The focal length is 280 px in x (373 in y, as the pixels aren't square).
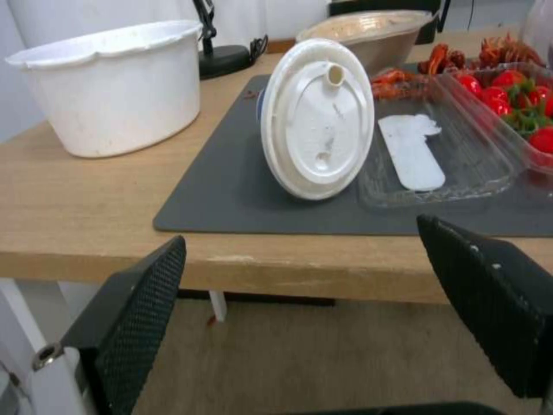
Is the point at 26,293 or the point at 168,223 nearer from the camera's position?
the point at 168,223

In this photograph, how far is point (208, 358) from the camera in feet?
3.409

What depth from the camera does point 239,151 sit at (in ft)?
1.068

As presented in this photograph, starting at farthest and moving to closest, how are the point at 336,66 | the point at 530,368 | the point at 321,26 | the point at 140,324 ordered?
the point at 321,26
the point at 336,66
the point at 140,324
the point at 530,368

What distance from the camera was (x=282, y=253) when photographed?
20.3 cm

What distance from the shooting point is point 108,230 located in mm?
252

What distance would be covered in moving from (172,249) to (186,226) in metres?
0.133

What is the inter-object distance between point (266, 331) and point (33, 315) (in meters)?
0.810

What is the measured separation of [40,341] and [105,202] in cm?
22.4

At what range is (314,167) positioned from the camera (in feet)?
0.695

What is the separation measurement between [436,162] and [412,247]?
3.35 inches

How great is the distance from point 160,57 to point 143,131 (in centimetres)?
7.2

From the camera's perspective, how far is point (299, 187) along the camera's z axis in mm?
221

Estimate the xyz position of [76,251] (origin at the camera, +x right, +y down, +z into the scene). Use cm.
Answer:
(-17.2, 2.6, 23.8)

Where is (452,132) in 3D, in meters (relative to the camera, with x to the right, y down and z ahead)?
(0.168, -0.056, 0.266)

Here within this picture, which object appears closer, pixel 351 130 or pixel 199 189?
pixel 351 130

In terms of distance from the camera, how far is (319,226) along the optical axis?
0.712 ft

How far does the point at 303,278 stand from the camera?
198mm

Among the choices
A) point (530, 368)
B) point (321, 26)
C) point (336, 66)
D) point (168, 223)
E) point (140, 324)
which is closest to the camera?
point (530, 368)

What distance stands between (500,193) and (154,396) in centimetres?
109.3

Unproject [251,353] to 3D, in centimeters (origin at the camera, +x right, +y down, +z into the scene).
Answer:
(-9.2, 39.3, 103.3)

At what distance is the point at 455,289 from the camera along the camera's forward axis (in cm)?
9.0

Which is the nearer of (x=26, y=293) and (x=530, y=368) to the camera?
(x=530, y=368)
